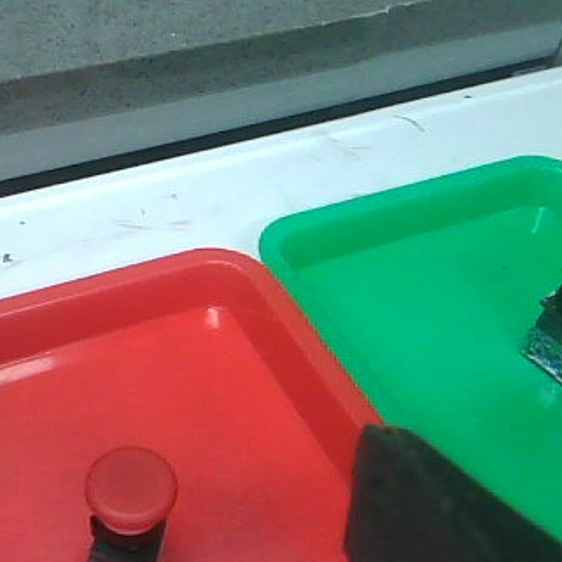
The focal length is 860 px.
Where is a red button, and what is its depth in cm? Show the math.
Pixel: (133, 482)
Edge pixels: (93, 514), (169, 463)
Span in pixels = √((169 − 93)² + (514 − 463)²) = 92 px
True span ≈ 3.7 cm
Distance from the camera = focal length × true span ÷ span in pixels = 860 × 3.7 ÷ 92 = 34.6 cm
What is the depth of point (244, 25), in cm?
59.1
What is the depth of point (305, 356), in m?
0.471
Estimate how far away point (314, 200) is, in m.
0.609
